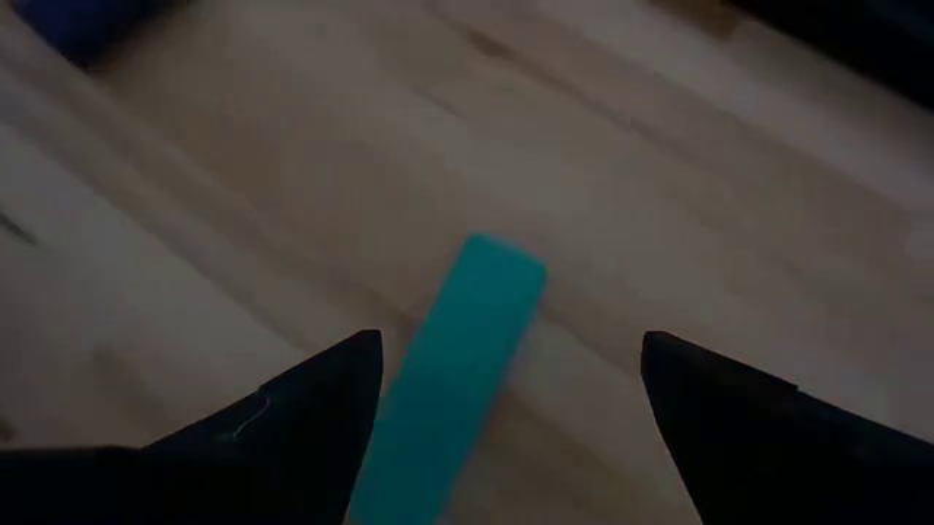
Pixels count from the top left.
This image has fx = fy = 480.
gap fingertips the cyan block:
1.0 inches
